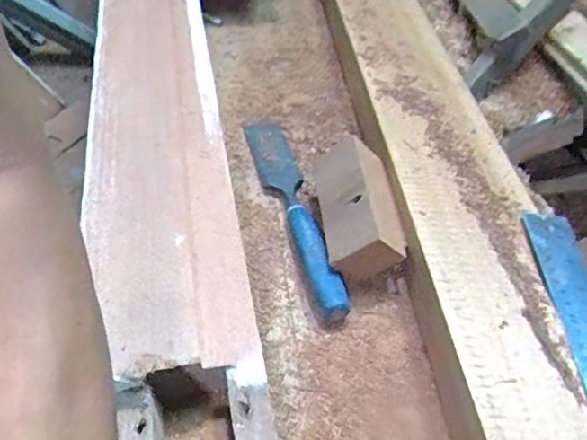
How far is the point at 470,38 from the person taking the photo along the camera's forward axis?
1.905 feet

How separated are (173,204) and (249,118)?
0.190 meters

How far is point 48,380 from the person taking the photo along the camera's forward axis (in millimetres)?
184

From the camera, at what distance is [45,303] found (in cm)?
19.2

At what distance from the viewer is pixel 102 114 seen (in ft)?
1.451

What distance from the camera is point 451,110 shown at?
0.463m

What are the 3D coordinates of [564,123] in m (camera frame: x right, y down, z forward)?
(0.288, -0.103, 0.538)

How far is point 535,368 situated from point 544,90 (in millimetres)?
357

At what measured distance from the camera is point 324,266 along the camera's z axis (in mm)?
381

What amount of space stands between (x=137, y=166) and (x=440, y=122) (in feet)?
0.859

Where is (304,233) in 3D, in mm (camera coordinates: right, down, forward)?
(9, 11, 409)

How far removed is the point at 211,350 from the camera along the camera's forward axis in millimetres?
308

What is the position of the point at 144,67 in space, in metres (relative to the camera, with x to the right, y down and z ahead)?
(-0.147, -0.150, 0.500)

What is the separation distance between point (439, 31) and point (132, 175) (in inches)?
16.02

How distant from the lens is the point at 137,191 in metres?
0.385

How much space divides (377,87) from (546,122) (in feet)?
0.637

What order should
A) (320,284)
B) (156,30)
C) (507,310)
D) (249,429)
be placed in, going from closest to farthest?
(249,429)
(507,310)
(320,284)
(156,30)

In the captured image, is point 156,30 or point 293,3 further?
point 293,3

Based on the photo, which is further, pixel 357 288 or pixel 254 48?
pixel 254 48

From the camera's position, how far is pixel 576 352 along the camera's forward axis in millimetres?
309

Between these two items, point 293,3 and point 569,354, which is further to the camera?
point 293,3

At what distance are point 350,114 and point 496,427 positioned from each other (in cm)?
34.9

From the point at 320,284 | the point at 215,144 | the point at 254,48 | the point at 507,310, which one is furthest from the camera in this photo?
the point at 254,48
